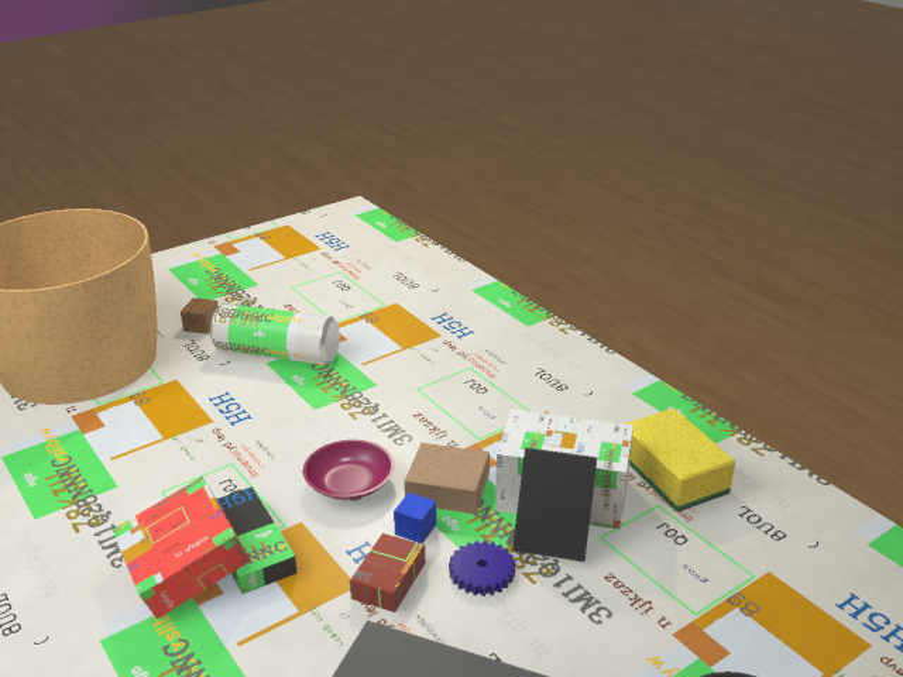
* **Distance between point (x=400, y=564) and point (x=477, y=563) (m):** 0.066 m
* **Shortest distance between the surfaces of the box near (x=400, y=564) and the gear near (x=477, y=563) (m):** 0.021 m
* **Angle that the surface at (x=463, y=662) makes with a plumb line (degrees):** 90°
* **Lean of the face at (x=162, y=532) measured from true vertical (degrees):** 74°
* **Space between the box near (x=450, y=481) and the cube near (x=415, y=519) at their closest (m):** 0.014 m
